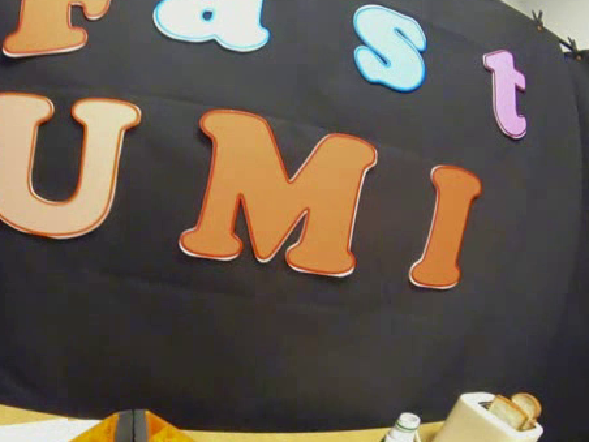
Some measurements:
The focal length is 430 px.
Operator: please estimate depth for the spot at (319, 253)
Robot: Maybe 83 cm.
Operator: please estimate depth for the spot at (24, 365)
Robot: Maybe 69 cm.
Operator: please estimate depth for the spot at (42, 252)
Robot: Maybe 68 cm.
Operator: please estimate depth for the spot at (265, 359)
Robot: Maybe 81 cm.
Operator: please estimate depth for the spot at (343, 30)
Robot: Maybe 83 cm.
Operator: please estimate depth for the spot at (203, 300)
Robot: Maybe 77 cm.
